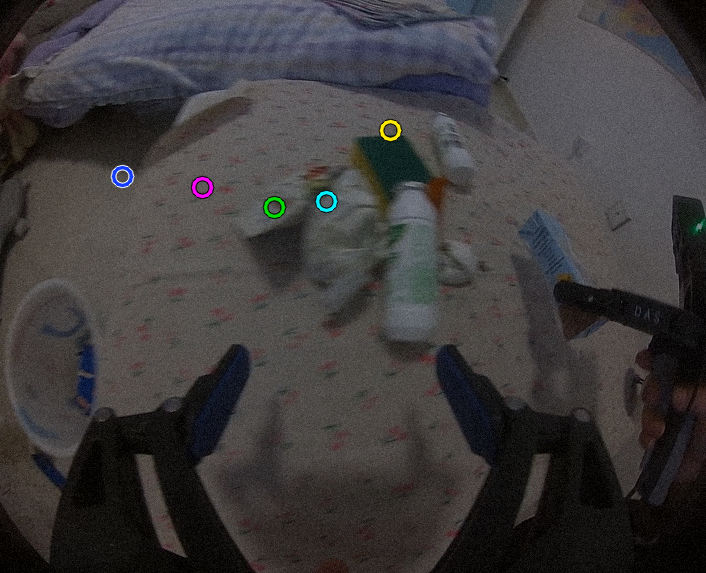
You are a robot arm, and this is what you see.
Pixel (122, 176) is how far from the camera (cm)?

56.7

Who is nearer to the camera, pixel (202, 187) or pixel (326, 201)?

pixel (326, 201)

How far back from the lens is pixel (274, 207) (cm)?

18.5

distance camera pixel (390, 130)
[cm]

29.8

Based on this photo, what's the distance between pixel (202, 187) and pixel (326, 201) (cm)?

13.8

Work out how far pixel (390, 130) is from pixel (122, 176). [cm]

77.3

